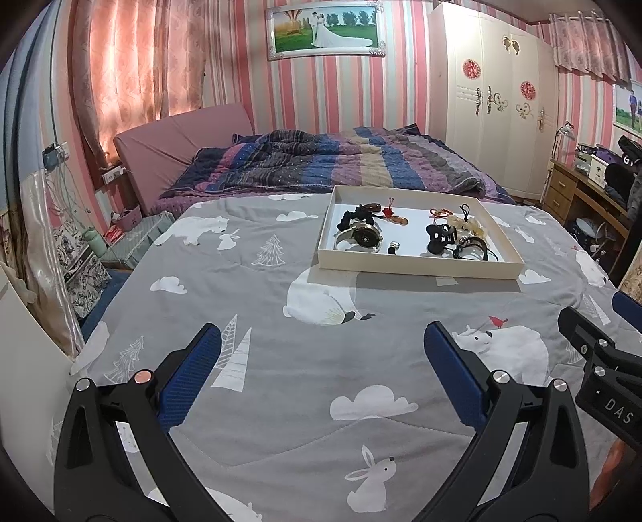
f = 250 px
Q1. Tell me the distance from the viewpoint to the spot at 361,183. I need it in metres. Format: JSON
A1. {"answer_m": 1.211}

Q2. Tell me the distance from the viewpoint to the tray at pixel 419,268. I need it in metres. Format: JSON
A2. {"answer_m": 0.326}

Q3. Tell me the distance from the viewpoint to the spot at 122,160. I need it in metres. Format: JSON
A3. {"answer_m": 1.048}

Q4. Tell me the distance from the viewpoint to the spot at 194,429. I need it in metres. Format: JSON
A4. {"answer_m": 0.171}

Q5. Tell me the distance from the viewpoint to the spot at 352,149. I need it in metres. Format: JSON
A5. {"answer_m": 1.677}

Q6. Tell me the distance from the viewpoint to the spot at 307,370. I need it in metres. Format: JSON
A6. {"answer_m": 0.230}

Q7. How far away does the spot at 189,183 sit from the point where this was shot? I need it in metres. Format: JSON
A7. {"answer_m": 1.399}

